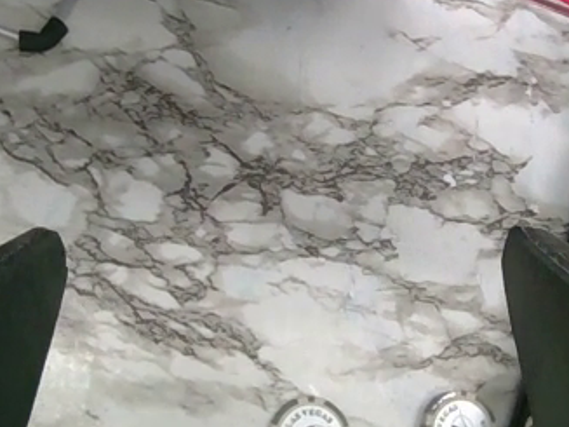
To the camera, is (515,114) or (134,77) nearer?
(134,77)

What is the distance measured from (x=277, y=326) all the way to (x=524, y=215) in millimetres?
161

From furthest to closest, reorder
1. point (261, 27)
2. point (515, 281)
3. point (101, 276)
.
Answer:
1. point (261, 27)
2. point (101, 276)
3. point (515, 281)

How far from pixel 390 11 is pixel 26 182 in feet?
0.751

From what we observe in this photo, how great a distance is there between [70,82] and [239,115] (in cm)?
8.7

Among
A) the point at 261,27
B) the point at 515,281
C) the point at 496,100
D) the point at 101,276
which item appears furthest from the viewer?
the point at 496,100

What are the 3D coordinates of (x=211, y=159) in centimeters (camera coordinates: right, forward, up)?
(-3.7, 39.0, 2.8)

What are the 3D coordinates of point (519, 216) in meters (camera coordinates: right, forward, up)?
(0.136, 0.430, -0.002)

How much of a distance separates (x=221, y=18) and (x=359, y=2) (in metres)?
0.086

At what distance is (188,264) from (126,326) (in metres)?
0.041

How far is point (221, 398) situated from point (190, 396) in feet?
0.048

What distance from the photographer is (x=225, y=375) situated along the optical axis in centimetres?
36.4

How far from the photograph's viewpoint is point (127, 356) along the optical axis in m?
0.355

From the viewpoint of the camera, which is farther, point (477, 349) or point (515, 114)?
point (515, 114)

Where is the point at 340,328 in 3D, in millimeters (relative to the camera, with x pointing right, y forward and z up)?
(28, 384, -57)

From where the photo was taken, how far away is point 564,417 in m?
0.117

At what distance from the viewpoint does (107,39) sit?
39.2cm

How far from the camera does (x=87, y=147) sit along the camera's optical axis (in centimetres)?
37.5

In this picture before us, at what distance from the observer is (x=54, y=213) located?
1.188 ft

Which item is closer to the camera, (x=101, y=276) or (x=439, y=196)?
(x=101, y=276)

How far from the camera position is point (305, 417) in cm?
36.5

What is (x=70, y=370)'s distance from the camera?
34.7 centimetres

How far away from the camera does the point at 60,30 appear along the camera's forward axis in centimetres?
38.1
